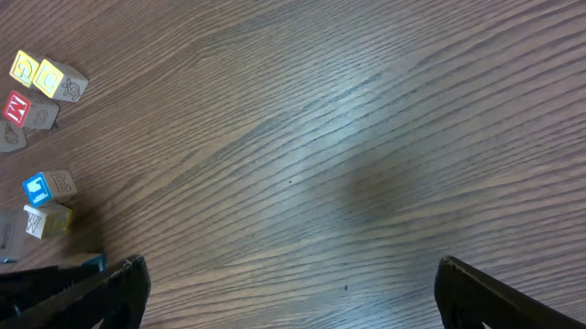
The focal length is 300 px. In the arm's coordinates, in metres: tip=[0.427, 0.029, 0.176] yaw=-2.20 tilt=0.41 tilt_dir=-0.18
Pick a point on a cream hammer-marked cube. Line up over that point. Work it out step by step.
Cream hammer-marked cube: pixel (58, 80)
Where the gripper would land: (328, 190)
Offset right in the image ≈ -0.270 m
Offset up in the image ≈ 0.105 m
Image right, in the arm's axes = (cos(yaw), sin(yaw)) = (cos(-2.20), sin(-2.20)) = (-0.589, -0.808)
Image up, in the arm's axes = (-sin(yaw), cos(yaw)) = (0.808, -0.589)
Move = offset right · image right + offset up · image up = -0.270 · (-0.589, -0.808) + 0.105 · (0.808, -0.589) = (0.244, 0.156) m
Target = tip + move = (0.427, 0.029) + (0.244, 0.156) = (0.671, 0.185) m
Distance to move = √(0.244² + 0.156²) = 0.290 m
Already lined up (within 0.02 m)? 0.290 ≥ 0.02, so no
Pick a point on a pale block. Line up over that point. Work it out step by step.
Pale block: pixel (15, 135)
Where the gripper would land: (328, 190)
Offset right in the image ≈ -0.356 m
Offset up in the image ≈ 0.051 m
Image right, in the arm's axes = (cos(yaw), sin(yaw)) = (cos(-2.20), sin(-2.20)) = (-0.589, -0.808)
Image up, in the arm's axes = (-sin(yaw), cos(yaw)) = (0.808, -0.589)
Move = offset right · image right + offset up · image up = -0.356 · (-0.589, -0.808) + 0.051 · (0.808, -0.589) = (0.251, 0.258) m
Target = tip + move = (0.427, 0.029) + (0.251, 0.258) = (0.678, 0.287) m
Distance to move = √(0.251² + 0.258²) = 0.360 m
Already lined up (within 0.02 m)? 0.360 ≥ 0.02, so no
